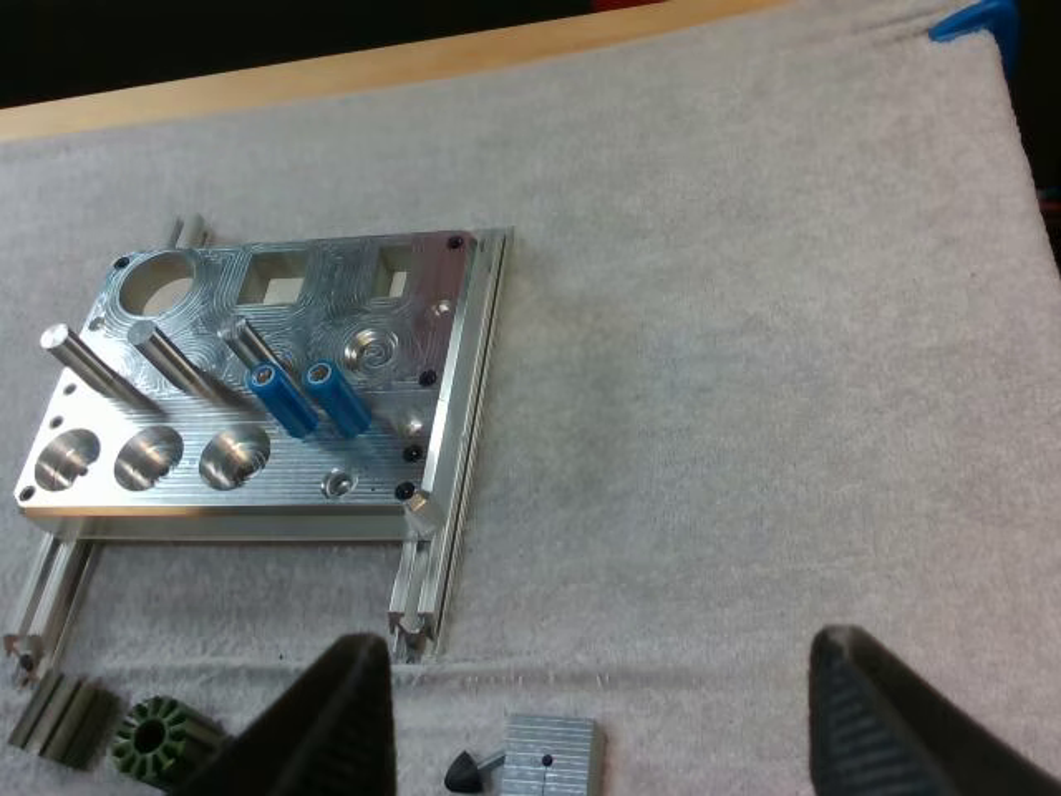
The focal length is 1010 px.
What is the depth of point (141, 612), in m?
0.561
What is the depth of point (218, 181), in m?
0.744
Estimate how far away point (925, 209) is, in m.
0.598
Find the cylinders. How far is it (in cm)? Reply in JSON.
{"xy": [342, 402], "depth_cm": 50.6}
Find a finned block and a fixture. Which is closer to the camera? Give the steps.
Finned block: pixel (546, 750), depth: about 44.9 cm
Fixture: pixel (398, 300), depth: about 57.1 cm
Comparison: 44.9 < 57.1
Closer: finned block
